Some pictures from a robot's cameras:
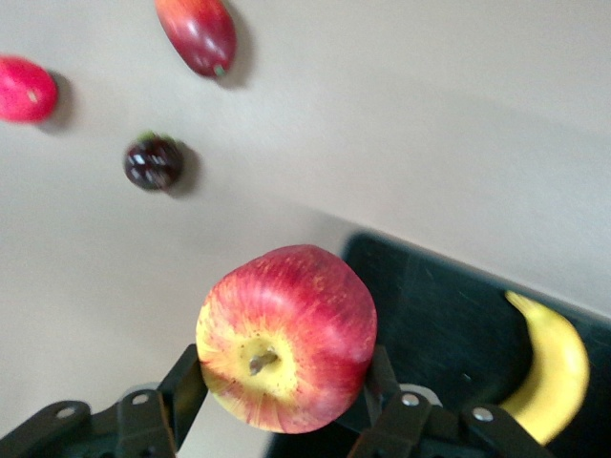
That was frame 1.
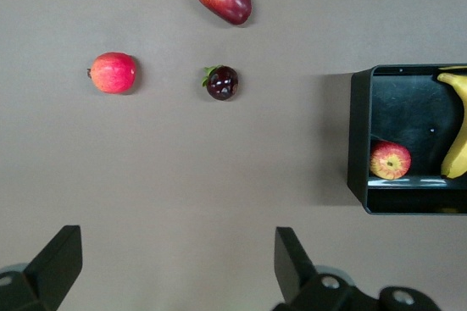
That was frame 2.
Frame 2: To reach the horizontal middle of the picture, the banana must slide left.
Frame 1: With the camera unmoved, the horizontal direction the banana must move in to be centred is left.
